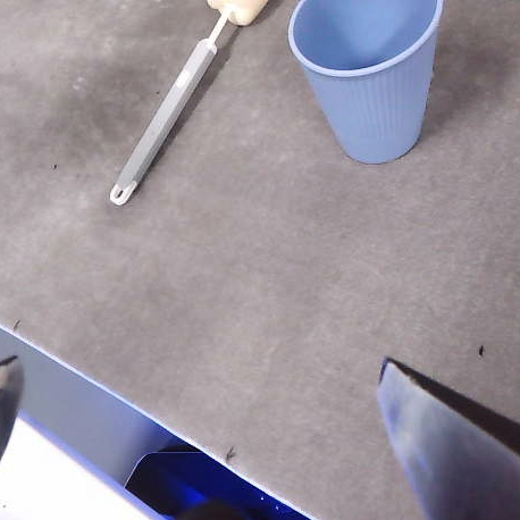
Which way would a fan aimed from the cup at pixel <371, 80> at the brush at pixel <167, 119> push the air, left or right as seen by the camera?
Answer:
left
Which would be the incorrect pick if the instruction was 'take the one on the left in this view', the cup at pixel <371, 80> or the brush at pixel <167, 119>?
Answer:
the cup
